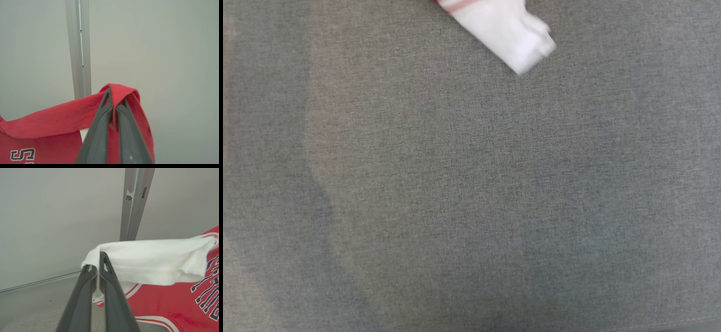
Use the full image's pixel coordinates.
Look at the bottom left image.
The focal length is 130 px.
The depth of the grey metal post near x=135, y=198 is 37 centimetres.
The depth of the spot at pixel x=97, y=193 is 32 centimetres.
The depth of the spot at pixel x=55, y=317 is 31 centimetres.
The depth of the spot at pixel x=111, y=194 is 33 centimetres.
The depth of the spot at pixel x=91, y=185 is 30 centimetres.
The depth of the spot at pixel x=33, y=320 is 31 centimetres.
